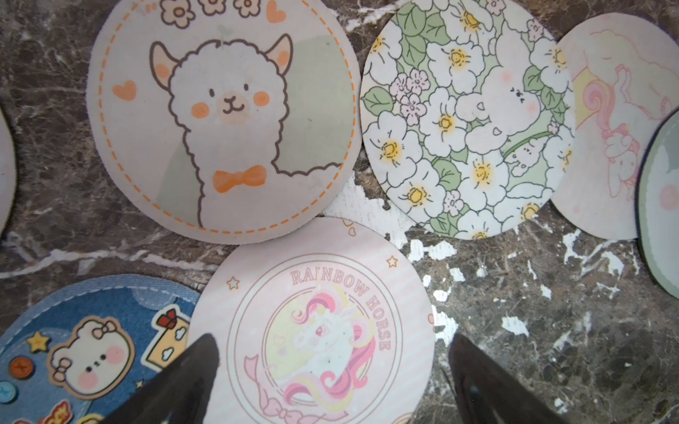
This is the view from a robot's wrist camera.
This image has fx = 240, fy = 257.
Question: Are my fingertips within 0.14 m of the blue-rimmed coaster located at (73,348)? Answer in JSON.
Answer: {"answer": false}

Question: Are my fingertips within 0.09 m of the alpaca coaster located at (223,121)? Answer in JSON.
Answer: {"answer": false}

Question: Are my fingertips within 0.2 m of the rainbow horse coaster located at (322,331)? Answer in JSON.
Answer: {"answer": true}

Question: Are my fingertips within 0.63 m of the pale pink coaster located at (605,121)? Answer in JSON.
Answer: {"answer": true}

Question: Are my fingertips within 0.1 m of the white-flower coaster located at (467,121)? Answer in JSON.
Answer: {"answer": false}

